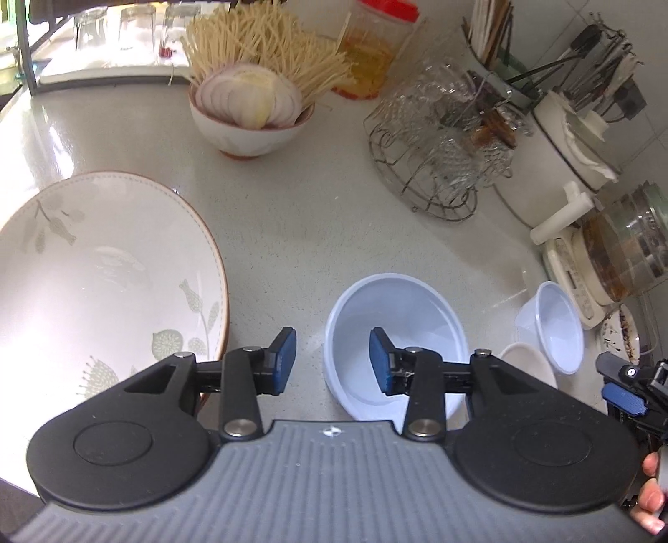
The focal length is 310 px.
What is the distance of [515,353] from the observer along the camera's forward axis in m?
0.254

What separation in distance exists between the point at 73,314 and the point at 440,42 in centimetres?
55.1

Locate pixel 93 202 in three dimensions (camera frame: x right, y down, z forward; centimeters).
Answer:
(-16.9, -4.2, 16.9)

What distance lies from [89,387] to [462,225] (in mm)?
401

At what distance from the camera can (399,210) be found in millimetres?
331

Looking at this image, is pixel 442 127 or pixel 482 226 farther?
pixel 482 226

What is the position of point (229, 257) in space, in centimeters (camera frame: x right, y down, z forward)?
(-8.1, -0.4, 23.7)

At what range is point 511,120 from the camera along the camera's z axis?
0.994 ft

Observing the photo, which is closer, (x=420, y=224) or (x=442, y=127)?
(x=442, y=127)

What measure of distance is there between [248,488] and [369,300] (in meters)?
0.198

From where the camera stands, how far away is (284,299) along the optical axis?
23.8cm

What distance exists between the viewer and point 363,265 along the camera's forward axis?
0.280 m

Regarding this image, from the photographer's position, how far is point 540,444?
0.046 m

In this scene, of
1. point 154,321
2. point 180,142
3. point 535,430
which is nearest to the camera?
point 535,430

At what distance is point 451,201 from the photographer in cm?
36.7

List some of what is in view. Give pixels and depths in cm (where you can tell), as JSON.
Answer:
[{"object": "pale blue plastic bowl", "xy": [396, 317], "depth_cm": 25.5}, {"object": "small white bowl", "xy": [528, 365]}]

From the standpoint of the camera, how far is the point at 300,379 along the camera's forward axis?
214 mm

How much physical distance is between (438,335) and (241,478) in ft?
0.734
